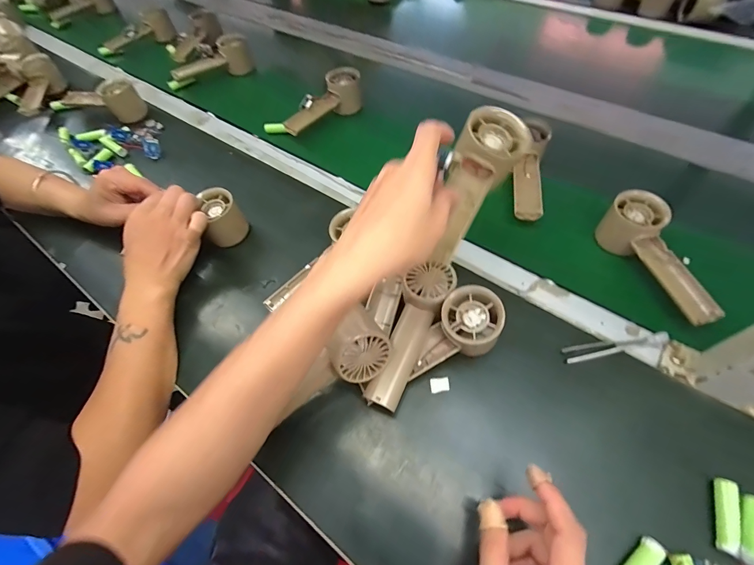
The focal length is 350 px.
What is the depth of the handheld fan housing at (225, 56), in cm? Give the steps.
Edges: (170, 71), (253, 64)
Real span ≈ 16.7 cm
Span in the image = √((253 − 170)² + (71 − 64)²) = 83 px
Distance from the camera = focal length × real span ÷ span in the image = 350 × 16.7 ÷ 83 = 70.4 cm
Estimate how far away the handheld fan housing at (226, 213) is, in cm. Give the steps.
Edges: (204, 189), (237, 244)
Real span ≈ 8.5 cm
Span in the image = √((237 − 204)² + (244 − 189)²) = 64 px
Distance from the camera = focal length × real span ÷ span in the image = 350 × 8.5 ÷ 64 = 46.5 cm
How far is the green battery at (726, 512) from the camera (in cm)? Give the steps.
Edges: (725, 478), (728, 554)
Real span ≈ 5.9 cm
Span in the image = √((728 − 725)² + (554 − 478)²) = 76 px
Distance from the camera = focal length × real span ÷ span in the image = 350 × 5.9 ÷ 76 = 27.2 cm
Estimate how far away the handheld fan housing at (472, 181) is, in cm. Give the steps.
Edges: (508, 110), (433, 261)
Real span ≈ 14.3 cm
Span in the image = √((508 − 433)² + (261 − 110)²) = 169 px
Distance from the camera = focal length × real span ÷ span in the image = 350 × 14.3 ÷ 169 = 29.6 cm
